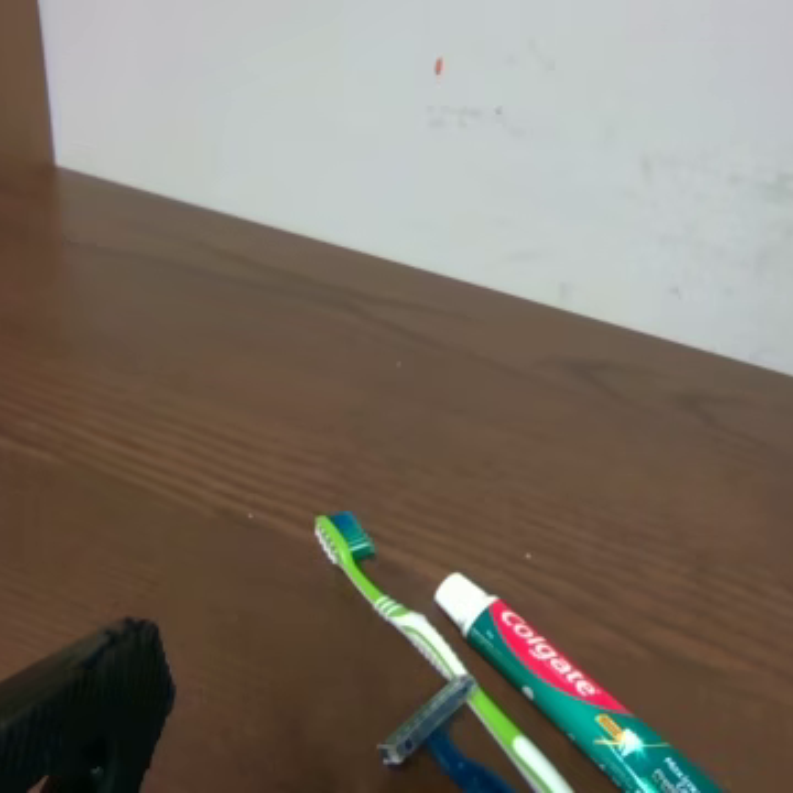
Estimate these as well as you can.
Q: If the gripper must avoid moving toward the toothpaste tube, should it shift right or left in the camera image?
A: left
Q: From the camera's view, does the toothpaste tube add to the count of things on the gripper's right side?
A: yes
